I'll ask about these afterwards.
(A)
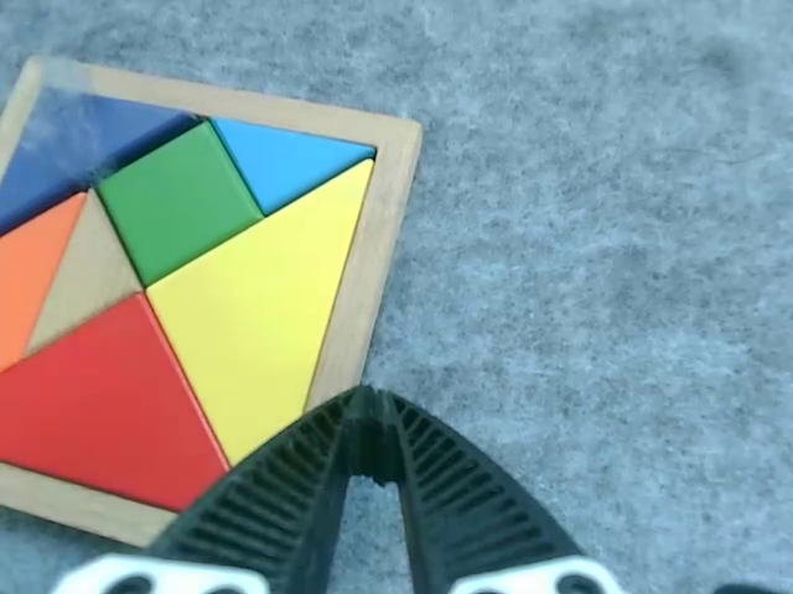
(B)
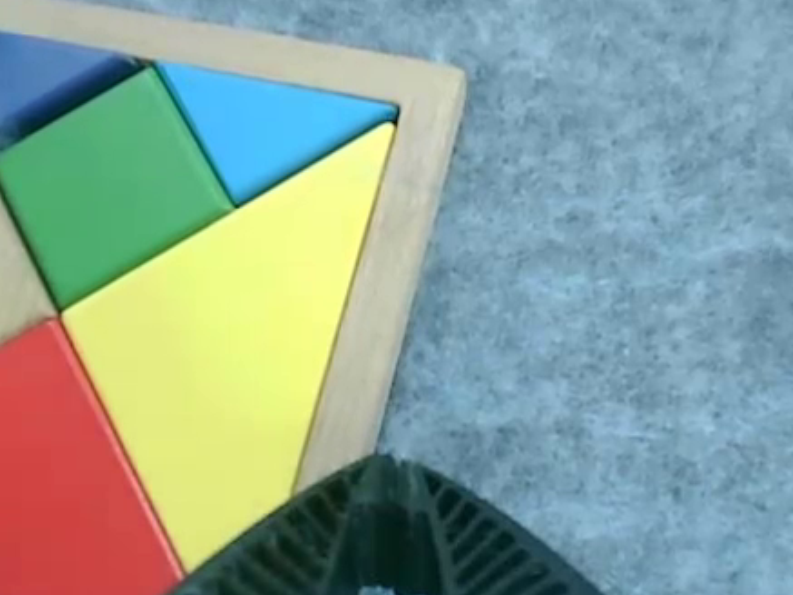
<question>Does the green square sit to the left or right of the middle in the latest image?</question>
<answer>left</answer>
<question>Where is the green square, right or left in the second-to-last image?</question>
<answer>left</answer>
